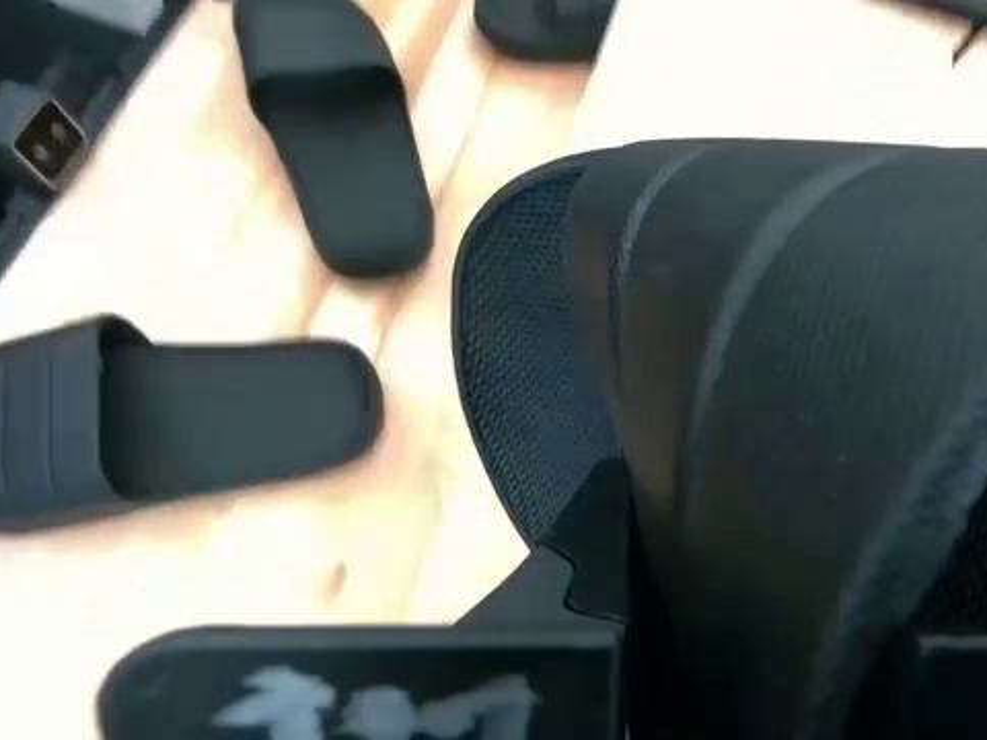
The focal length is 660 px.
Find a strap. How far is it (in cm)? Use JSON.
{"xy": [307, 38], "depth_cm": 44.6}
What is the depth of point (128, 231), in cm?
43.5
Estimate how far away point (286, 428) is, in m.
0.390
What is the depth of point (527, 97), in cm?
52.6
